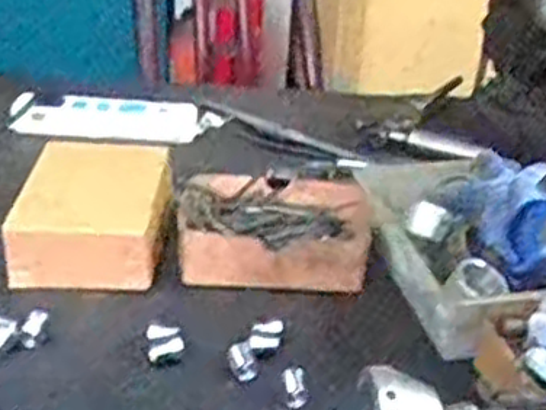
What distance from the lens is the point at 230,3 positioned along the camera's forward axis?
1.995 meters

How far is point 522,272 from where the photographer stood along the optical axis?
2.549ft

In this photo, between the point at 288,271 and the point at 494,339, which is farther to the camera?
the point at 288,271

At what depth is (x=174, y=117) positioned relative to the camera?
1.117m

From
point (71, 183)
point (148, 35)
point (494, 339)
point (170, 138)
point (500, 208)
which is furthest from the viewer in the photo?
point (148, 35)

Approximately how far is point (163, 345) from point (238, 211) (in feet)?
0.624

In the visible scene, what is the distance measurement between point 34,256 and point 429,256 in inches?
13.51

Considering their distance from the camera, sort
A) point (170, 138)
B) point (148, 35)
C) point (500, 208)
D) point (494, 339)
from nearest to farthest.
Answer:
point (494, 339) → point (500, 208) → point (170, 138) → point (148, 35)

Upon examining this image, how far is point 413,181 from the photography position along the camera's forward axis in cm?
89.5

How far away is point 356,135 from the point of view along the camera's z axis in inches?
47.74

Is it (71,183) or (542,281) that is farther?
(71,183)

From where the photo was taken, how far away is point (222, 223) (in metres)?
0.852

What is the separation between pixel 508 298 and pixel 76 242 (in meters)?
0.365

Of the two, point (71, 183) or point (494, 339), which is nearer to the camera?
point (494, 339)

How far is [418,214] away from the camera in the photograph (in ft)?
2.766

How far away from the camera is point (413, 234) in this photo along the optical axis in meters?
0.834

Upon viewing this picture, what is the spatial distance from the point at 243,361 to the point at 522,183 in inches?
11.42

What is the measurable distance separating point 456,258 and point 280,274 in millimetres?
153

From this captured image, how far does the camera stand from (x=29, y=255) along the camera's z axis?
0.806 m

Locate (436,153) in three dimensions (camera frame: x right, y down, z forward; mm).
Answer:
(197, -63, 1111)

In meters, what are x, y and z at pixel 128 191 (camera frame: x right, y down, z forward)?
(-0.131, -0.012, 0.863)

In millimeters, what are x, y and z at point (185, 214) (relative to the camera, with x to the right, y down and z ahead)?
(-79, 9, 848)
